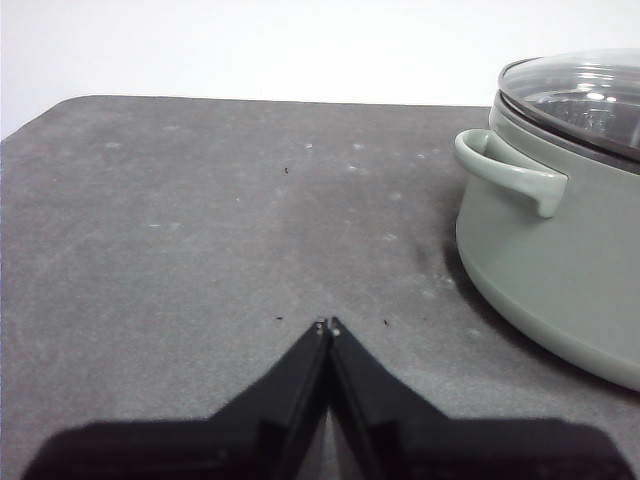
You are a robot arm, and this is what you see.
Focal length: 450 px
<question>How far off is the spot at pixel <325, 92> from whoever took this picture? Measure in meters.</question>
<answer>0.759 m.</answer>
<question>If I drew a straight line from the spot at pixel <325, 92> to the spot at pixel <96, 260>, how long would it be? Measure in meters.</question>
<answer>0.513 m.</answer>
<question>If you measured straight from the spot at pixel <186, 17> to the spot at pixel <396, 36> with a ruler, what would you get? Measure in meters.</question>
<answer>0.322 m.</answer>
<question>Find the depth of the spot at pixel <237, 339>. Measure in meters.</question>
<answer>0.291 m.</answer>
<question>Estimate the camera's range to the spot at pixel <396, 36>. Measure in meters.</question>
<answer>0.720 m.</answer>
<question>distance camera the spot at pixel <96, 260>
Measure in meters.</question>
<answer>0.356 m.</answer>
